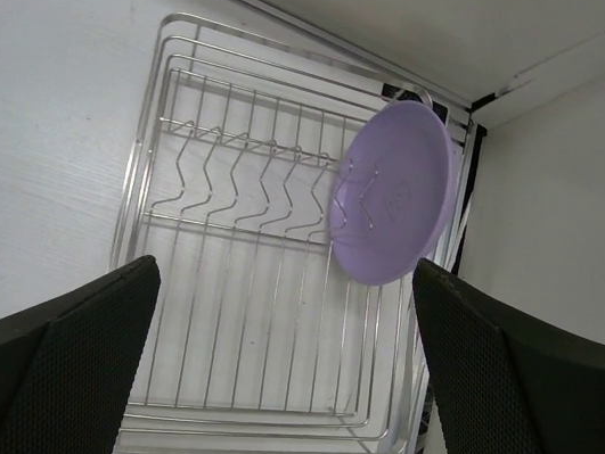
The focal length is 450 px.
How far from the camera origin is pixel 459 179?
687mm

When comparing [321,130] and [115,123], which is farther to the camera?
[321,130]

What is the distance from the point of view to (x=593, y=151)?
20.26 inches

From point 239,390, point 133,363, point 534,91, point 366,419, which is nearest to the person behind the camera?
point 133,363

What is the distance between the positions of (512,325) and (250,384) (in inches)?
18.30

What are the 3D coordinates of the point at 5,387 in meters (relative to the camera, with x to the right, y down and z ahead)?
(-0.049, 0.027, 0.074)

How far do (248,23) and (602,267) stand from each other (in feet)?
1.636

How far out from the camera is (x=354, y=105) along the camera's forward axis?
0.595 meters

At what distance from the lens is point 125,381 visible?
124 millimetres

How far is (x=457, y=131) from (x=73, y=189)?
1.762 feet

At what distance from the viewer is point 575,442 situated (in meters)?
0.063

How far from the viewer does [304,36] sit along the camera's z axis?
58.8cm

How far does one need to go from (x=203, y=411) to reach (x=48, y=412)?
0.444m

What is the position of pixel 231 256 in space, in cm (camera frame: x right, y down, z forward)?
(-8.2, 3.4, 52.3)

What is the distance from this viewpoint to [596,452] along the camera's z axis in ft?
0.199

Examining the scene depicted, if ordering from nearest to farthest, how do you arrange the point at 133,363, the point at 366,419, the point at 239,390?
the point at 133,363
the point at 239,390
the point at 366,419

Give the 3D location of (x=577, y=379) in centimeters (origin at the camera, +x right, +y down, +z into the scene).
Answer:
(3.7, 2.1, 6.1)

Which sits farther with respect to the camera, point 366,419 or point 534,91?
point 534,91

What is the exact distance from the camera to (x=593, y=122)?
0.527 m

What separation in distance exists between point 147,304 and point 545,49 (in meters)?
0.575

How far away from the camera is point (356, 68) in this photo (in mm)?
605

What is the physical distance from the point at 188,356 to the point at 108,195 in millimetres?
198

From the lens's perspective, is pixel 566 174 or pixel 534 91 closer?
pixel 566 174
